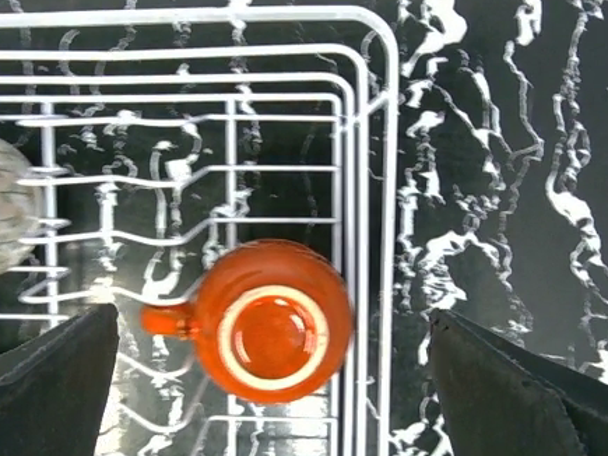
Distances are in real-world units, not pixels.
distance from point (355, 354) to point (31, 364)?
26.5 cm
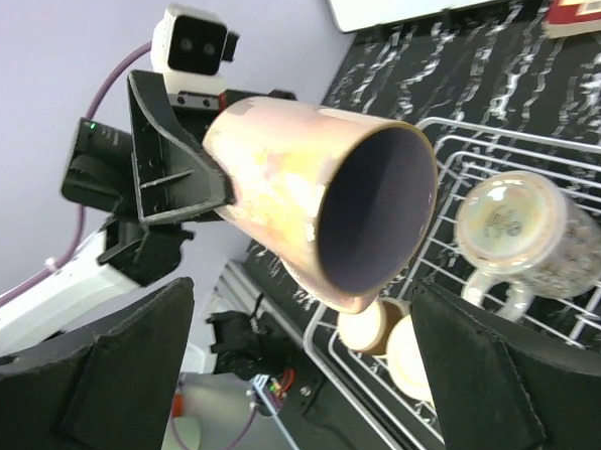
distance from point (520, 306) to point (222, 308)?
62.0 cm
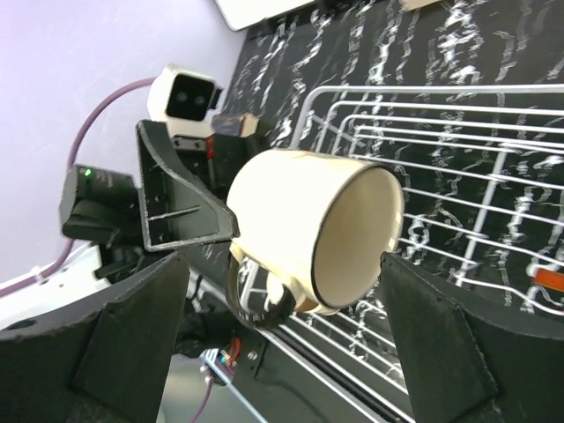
distance from point (233, 94) to point (133, 35)?
22.4 cm
